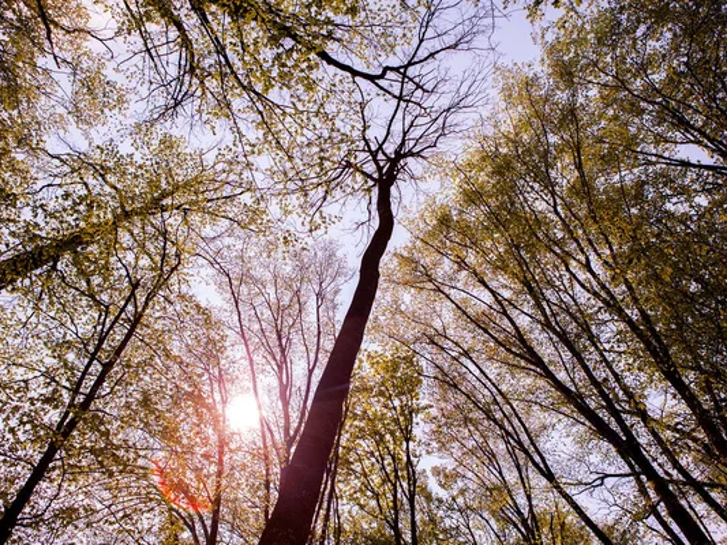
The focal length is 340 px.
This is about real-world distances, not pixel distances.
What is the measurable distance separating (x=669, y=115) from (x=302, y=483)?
10847 mm

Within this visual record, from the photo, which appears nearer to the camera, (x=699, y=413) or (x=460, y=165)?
(x=699, y=413)

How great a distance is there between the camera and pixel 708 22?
7.05 meters

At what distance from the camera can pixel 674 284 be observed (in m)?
5.39

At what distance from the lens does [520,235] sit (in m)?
9.20

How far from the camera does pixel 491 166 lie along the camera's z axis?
409 inches

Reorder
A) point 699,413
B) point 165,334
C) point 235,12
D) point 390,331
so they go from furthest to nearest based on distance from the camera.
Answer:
point 390,331, point 165,334, point 699,413, point 235,12

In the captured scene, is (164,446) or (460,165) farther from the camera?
(460,165)

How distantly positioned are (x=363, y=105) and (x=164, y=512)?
1106 cm

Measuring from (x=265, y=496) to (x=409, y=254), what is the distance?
8598mm

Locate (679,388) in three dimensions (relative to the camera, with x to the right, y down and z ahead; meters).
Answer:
(5.53, 2.03, 5.82)

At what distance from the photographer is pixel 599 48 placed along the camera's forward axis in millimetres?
8736

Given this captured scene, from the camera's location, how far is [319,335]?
12.4m

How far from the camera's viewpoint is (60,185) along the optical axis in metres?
8.24

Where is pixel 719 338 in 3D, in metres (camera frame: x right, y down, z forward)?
(5.26, 0.98, 4.90)

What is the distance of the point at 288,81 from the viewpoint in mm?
4800

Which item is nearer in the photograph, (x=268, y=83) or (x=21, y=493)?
(x=268, y=83)

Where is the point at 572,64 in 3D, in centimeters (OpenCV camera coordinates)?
(573, -569, 920)

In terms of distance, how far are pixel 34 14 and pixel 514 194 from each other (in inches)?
483

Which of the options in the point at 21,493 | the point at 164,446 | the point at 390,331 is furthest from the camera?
the point at 390,331

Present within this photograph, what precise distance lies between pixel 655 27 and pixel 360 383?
12116 millimetres

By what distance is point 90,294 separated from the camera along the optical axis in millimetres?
8747

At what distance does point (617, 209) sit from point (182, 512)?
13.3 metres
